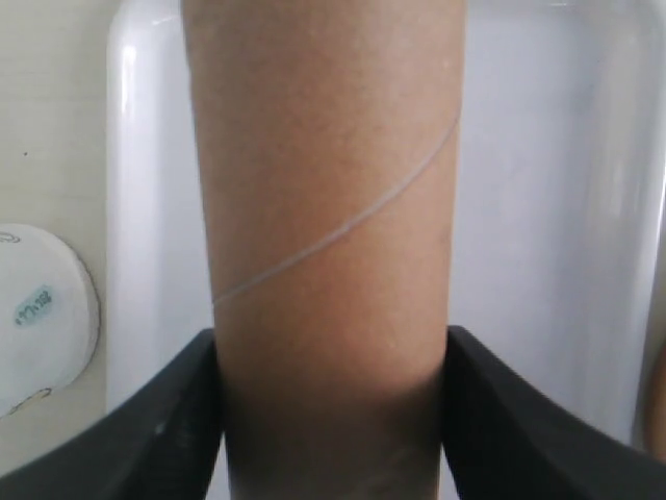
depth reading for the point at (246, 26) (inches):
2.9
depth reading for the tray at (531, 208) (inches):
6.7
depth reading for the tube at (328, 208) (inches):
3.1
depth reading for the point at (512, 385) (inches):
3.5
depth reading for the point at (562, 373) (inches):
6.7
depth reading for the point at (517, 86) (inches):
6.6
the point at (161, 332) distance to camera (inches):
8.5
